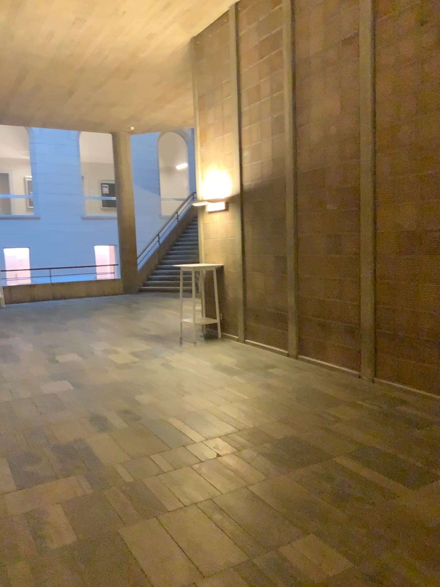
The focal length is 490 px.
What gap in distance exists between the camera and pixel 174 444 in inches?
145

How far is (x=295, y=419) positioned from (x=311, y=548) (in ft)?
5.63

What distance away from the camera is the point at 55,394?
4871 millimetres

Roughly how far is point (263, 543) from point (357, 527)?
52 centimetres

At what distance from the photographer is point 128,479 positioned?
3.16m

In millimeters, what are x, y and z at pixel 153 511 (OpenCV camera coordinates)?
(-373, 1276, 2777)

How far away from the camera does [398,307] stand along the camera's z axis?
4.74m

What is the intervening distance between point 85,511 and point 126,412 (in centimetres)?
157

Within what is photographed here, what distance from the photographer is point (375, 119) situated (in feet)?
16.0

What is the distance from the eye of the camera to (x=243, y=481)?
310 cm

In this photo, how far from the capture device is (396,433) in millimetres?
3771

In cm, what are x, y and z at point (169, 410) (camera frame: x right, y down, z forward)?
(-45, 111, 440)

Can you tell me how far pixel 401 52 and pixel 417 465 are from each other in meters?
3.62

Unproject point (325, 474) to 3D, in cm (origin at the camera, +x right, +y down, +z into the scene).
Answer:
(69, 121, 315)

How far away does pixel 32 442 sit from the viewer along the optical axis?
378 cm

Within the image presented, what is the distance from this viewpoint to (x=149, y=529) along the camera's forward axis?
2.60m
